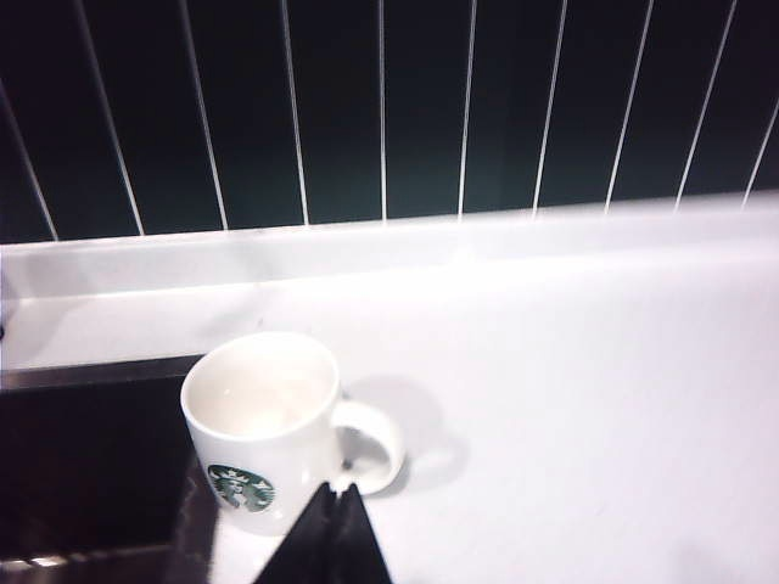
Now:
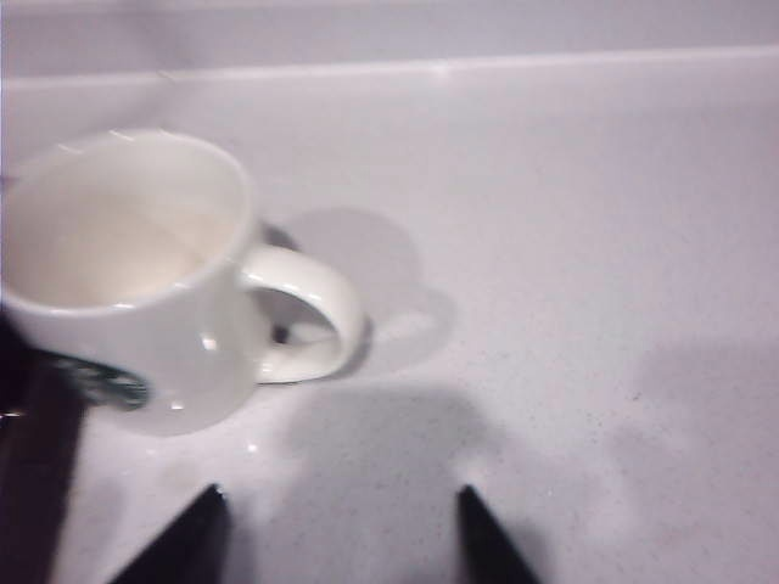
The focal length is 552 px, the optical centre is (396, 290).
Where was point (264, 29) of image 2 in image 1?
[329, 252]
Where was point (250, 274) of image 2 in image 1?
[338, 417]
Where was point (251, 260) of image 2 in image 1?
[339, 409]
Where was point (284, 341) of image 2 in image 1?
[349, 468]
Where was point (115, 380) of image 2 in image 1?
[256, 485]
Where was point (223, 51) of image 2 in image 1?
[299, 267]
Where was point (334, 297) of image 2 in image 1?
[387, 430]
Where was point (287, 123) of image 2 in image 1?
[344, 315]
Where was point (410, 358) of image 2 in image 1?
[437, 480]
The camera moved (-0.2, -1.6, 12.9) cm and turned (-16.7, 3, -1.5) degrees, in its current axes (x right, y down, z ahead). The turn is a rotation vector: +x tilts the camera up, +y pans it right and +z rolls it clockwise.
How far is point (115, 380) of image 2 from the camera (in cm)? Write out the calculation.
Match in image 1: (256, 485)
Lens distortion: small
Corrected for the turn = (256, 485) rotated by (16.7, -3, 1.5) degrees = (231, 314)
Shift in x = 231 - 115 = 116 px
Pixels from centre = 231 - 396 = -165 px
Depth = (focal length × move right - pixels from centre × move ahead) / shift = (552 × (-0.2) - (-165) × 12.9) / 116 = (-110.4 - (-2128.5)) / 116 = 2018.1 / 116 = 17.4 cm
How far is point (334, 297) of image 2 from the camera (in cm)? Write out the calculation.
Match in image 1: (387, 430)
Lens distortion: small
Corrected for the turn = (387, 430) rotated by (16.7, -3, 1.5) degrees = (357, 266)
Shift in y = 266 - 297 = -31 px
Pixels from centre = 266 - 290 = -24 px
Depth = (focal length × move down - pixels from centre × move ahead) / shift = (552 × (-1.6) - (-24) × 12.9) / (-31) = (-883.2 - (-309.6)) / (-31) = -573.6 / (-31) = 18.5 cm
